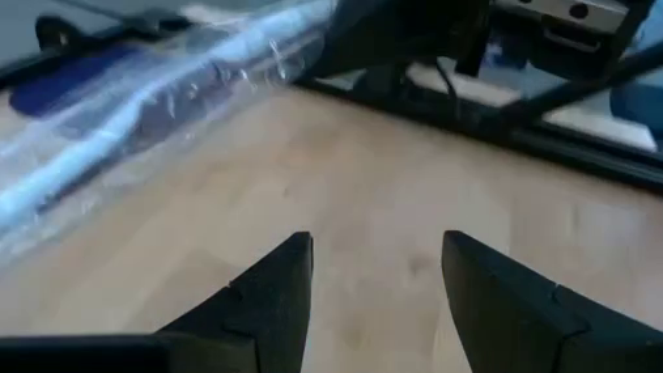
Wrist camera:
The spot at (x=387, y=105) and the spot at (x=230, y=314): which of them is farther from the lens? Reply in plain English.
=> The spot at (x=387, y=105) is deeper.
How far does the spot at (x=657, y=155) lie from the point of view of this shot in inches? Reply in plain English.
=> It's about 19.0 inches away.
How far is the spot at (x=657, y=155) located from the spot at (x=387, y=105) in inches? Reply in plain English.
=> They're about 12.5 inches apart.
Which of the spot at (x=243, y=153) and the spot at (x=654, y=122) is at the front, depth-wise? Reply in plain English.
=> The nearer one is the spot at (x=243, y=153).
